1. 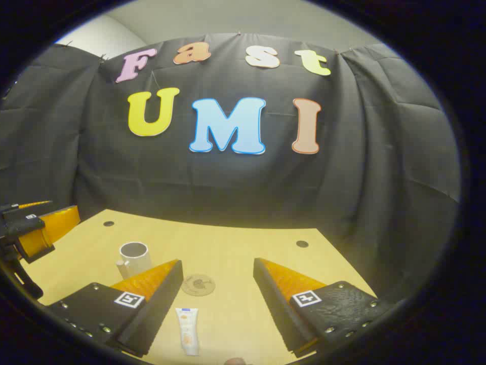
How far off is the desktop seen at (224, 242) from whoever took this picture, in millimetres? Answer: 584mm.
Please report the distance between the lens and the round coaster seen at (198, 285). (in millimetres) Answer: 354mm.
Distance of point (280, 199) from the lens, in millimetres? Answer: 774mm.
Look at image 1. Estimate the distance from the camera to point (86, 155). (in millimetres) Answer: 641mm.
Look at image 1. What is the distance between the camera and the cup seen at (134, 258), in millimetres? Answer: 292mm.
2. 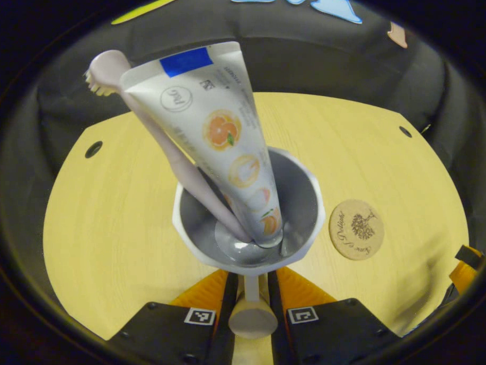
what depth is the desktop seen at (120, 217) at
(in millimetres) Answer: 195mm.
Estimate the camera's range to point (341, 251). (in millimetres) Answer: 165mm.
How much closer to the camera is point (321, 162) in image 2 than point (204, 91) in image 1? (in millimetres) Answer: 432mm.
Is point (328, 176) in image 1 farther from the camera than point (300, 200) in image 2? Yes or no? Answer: Yes.
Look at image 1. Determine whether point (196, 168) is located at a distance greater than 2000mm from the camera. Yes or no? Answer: No.
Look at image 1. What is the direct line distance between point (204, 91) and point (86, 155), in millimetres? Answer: 847mm.
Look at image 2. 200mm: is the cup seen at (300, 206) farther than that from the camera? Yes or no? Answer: No.
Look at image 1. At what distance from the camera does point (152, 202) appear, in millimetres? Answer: 755mm.
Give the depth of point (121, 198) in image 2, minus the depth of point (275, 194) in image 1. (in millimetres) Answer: -557mm.
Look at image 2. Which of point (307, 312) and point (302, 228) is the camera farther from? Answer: Point (302, 228).
